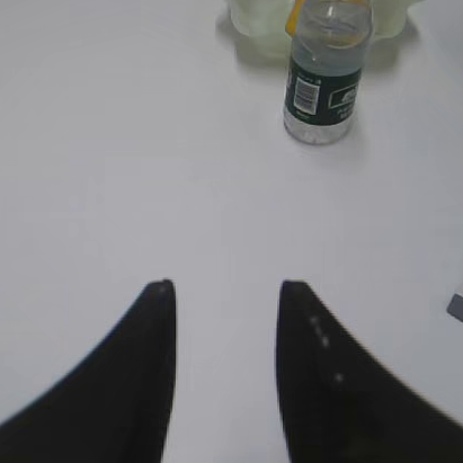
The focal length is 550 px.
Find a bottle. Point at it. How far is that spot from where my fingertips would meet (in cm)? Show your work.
Where the fingertips would meet: at (225, 336), depth ≈ 12.0 cm
Bottle: at (334, 28), depth ≈ 39.8 cm
Forward = object depth − fingertip depth = 39.8 − 12.0 = 27.8 cm
Right of the fingertips ≈ 8.4 cm
Down from the fingertips ≈ -13.9 cm
Straight-line distance = √(forward² + right² + down²) = √(27.8² + 8.4² + (-13.9)²) = 32.2 cm
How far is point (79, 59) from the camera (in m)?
0.56
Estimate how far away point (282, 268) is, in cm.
39.7
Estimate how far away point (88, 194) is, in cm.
44.5
